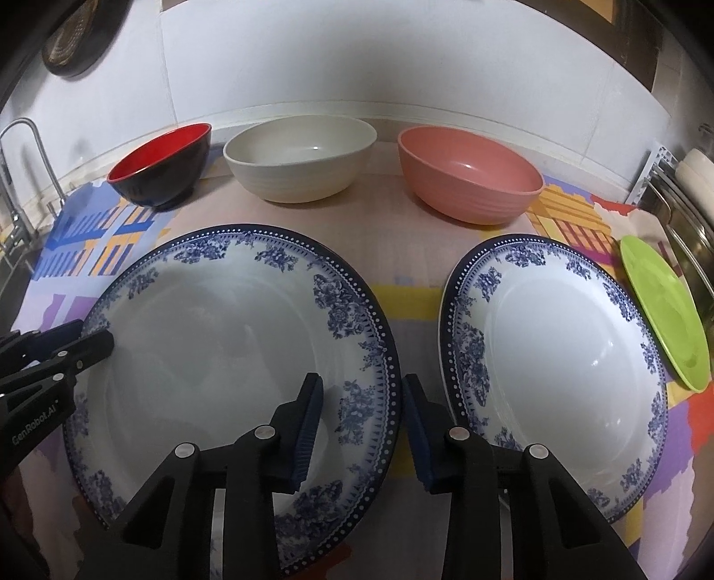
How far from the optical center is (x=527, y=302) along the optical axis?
158mm

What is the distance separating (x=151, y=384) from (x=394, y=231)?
190 millimetres

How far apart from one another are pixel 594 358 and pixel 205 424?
24.0cm

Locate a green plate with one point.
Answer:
[665,312]

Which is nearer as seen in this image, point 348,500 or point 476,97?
point 348,500

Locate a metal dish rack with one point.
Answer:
[674, 190]

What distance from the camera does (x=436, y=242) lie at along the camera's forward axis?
19.2 cm

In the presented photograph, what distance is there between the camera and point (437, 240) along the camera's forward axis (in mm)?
194

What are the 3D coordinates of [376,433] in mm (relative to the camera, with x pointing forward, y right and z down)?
(104, 6, 51)

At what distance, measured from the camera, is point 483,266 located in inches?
6.43

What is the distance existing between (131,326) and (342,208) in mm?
180

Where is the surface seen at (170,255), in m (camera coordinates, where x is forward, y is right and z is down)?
(0.159, -0.135, -0.036)

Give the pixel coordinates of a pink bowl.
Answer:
[469,179]

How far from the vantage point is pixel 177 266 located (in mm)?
157

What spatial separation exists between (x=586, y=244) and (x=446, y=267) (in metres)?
0.19

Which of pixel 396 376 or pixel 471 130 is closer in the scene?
pixel 396 376

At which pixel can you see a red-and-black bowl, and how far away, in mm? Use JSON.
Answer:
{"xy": [156, 165], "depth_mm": 154}

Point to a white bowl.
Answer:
(304, 156)

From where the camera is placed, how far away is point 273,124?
216mm

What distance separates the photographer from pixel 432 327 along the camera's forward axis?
5.93 inches

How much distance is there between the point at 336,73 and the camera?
21.9cm

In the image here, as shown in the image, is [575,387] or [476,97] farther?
[476,97]
